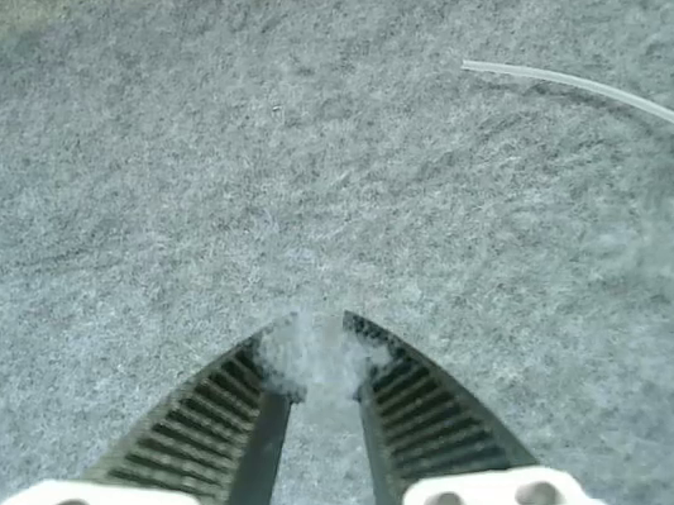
Estimate the distance from the camera to the thin tube at <601, 91>. around 7.5 inches
If you stretched a string from the thin tube at <601, 91> straight to point <166, 238>, how long would it be? around 6.4 inches
I want to know how far point <177, 137> is from the camera. around 9.0 inches
How far does the camera sit from point <218, 175>? around 8.7 inches
